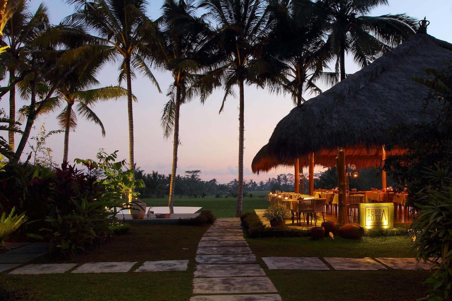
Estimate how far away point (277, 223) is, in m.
8.984
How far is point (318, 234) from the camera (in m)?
7.172
